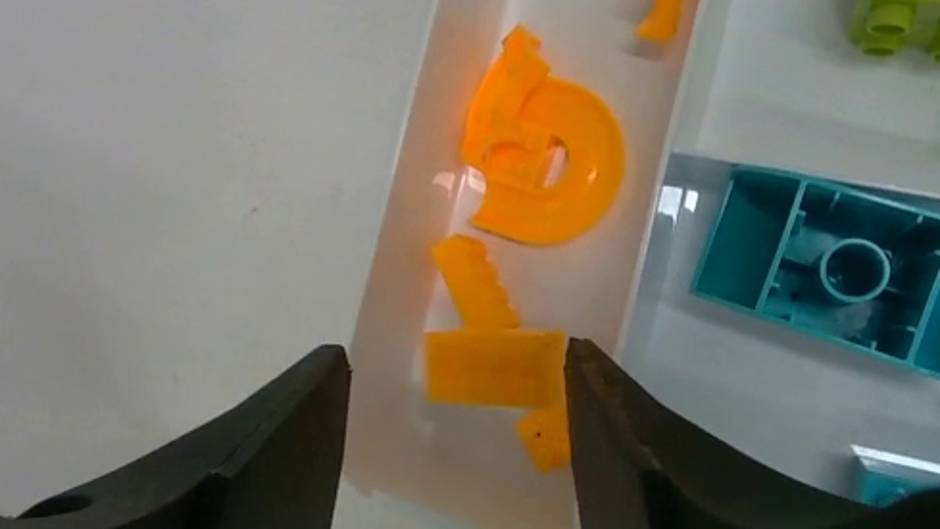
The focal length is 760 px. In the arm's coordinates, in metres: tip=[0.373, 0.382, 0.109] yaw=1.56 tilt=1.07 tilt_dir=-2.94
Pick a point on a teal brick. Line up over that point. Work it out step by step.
Teal brick: pixel (854, 272)
Spot straight below the gripper: (562, 364)
Gap right in the picture: about 0.075 m
Gap up in the picture: about 0.018 m
Picture right, in the arm's axes = (cos(yaw), sin(yaw)) = (cos(1.56), sin(1.56)) = (0.011, 1.000)
Picture up, in the arm's axes = (-sin(yaw), cos(yaw)) = (-1.000, 0.011)
Move = gap right * picture right + gap up * picture up = 0.075 * (0.011, 1.000) + 0.018 * (-1.000, 0.011) = (-0.017, 0.075) m
Goal = tip + move = (0.373, 0.382) + (-0.017, 0.075) = (0.356, 0.457) m
Distance to move = sqrt((-0.017)^2 + 0.075^2) = 0.077 m
Lined up to begin with (within 0.02 m)? 0.077 >= 0.02, so no
